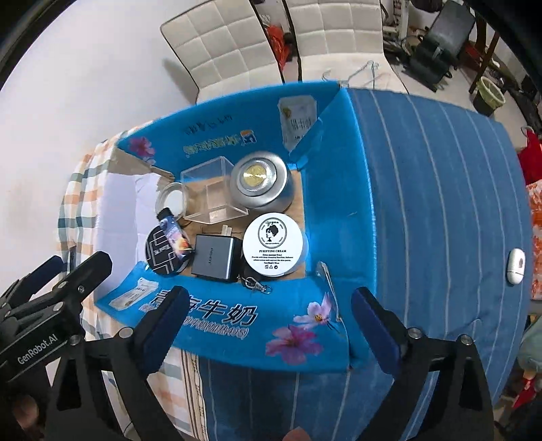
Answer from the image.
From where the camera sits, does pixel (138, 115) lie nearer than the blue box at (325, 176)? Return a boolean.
false
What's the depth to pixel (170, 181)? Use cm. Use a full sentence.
The camera sees pixel (170, 181) at a depth of 31.1cm.
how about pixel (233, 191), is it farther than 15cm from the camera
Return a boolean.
true
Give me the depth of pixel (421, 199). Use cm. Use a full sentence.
From the viewpoint of this photo, pixel (421, 199) is 21.4cm away.
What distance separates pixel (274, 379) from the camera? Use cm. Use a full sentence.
The estimated depth of pixel (274, 379) from the camera is 22.6cm.
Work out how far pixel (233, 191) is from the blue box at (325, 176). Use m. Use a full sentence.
The 3D distance between pixel (233, 191) and the blue box at (325, 176) comes to 0.097m.
